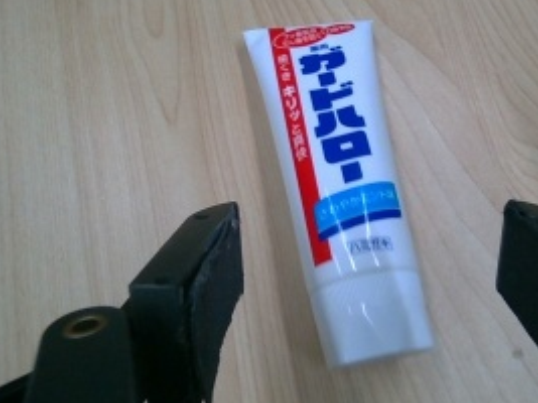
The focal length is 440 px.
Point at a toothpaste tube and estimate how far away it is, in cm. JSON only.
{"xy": [335, 174], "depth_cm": 15.3}
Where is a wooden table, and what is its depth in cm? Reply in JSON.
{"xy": [29, 109], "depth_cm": 18.9}
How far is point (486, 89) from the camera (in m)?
0.214
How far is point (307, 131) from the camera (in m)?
0.164
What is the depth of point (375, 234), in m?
0.143
